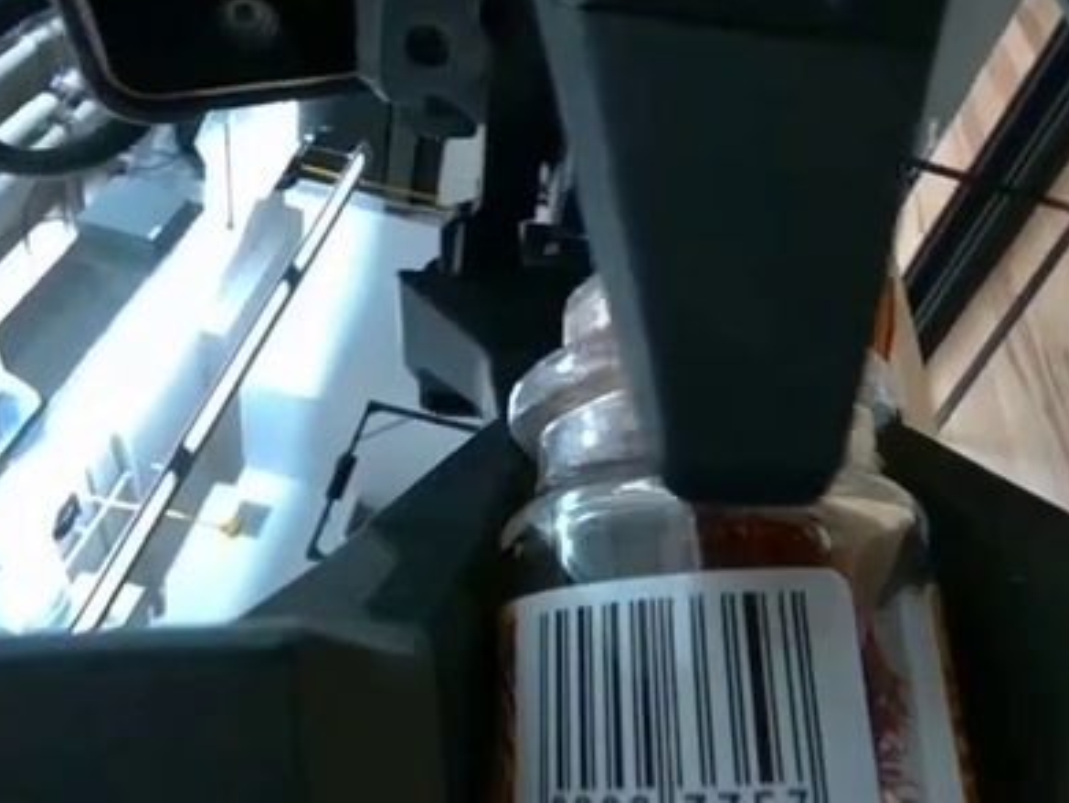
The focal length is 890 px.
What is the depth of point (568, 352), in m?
0.085
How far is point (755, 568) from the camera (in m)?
0.067
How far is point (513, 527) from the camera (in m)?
0.079
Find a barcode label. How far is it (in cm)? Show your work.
Location: (692, 678)
Edges: (516, 686), (862, 686)
Apparent size = 862 − 516 = 346 px
Physical size ≈ 2.5 cm
Distance from the camera = focal length × physical size ÷ apparent size = 890 × 2.5 ÷ 346 = 6.4 cm
